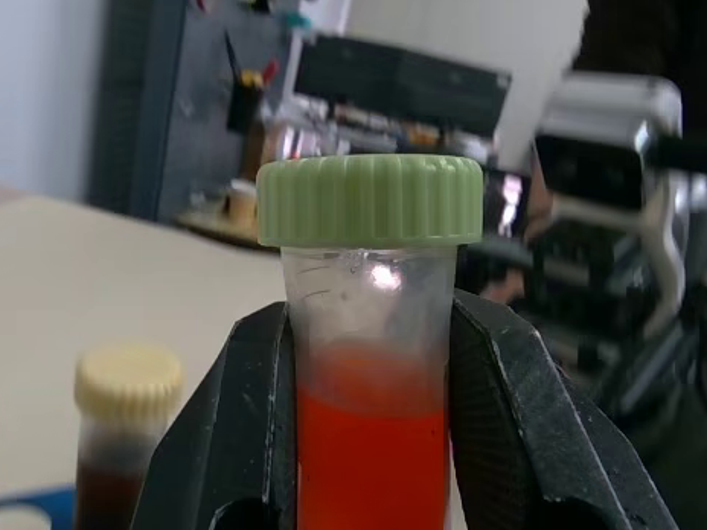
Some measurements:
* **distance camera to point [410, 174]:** 3.1 in.
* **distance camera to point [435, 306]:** 3.4 in.
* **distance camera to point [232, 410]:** 2.6 in.
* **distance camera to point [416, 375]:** 3.4 in.
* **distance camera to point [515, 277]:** 10.2 in.
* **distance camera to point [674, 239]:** 8.9 in.
